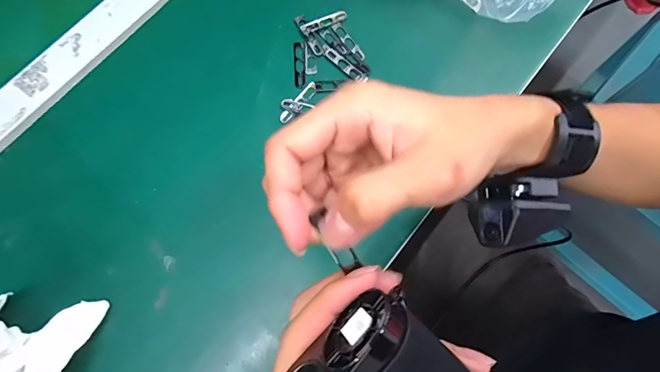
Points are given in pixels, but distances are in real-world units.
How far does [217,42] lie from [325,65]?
0.10 m

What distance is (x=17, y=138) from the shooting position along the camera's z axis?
0.33 metres

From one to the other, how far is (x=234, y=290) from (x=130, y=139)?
0.15 meters

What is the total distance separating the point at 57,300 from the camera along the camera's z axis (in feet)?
0.92

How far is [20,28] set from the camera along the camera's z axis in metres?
0.85

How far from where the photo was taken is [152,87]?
34.3cm

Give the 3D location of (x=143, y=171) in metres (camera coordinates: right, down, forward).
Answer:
(-0.149, -0.012, 0.316)

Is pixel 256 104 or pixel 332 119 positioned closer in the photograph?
pixel 332 119

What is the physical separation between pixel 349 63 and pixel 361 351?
0.26 meters

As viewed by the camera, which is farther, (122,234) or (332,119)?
(122,234)

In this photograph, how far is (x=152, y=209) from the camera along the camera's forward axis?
1.003 ft

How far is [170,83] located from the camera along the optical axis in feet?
1.13

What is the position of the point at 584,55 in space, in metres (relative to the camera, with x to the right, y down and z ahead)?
(0.713, -0.366, 1.109)

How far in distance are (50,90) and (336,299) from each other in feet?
1.06

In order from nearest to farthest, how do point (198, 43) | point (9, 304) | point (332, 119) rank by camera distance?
point (332, 119), point (9, 304), point (198, 43)

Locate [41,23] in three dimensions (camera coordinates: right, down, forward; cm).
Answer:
(-64.2, -36.2, 88.0)

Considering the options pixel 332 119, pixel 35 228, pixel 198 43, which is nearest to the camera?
pixel 332 119

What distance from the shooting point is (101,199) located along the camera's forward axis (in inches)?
12.18

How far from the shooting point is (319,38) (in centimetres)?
34.4

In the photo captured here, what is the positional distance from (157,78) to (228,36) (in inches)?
2.90

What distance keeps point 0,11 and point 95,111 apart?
75.1cm

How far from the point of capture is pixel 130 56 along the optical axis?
0.35 meters

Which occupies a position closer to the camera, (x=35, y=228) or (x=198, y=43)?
(x=35, y=228)
